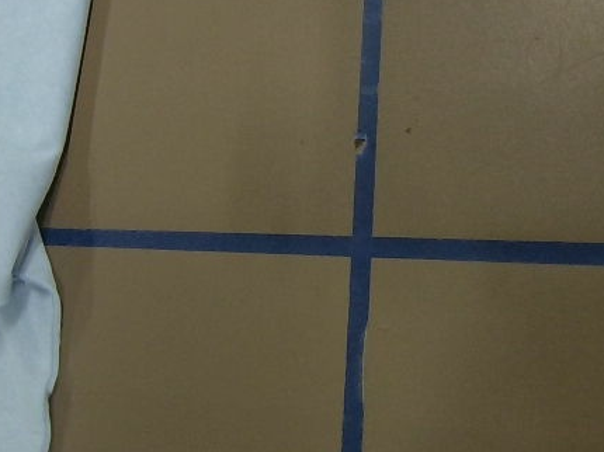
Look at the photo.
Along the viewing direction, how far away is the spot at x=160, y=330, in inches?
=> approx. 13.3 in
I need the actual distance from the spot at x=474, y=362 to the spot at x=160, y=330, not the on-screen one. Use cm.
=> approx. 15.6 cm
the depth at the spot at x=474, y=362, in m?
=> approx. 0.292 m
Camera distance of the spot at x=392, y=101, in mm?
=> approx. 315 mm
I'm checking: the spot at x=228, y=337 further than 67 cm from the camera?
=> no
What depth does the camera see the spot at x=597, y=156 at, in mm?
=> approx. 284 mm
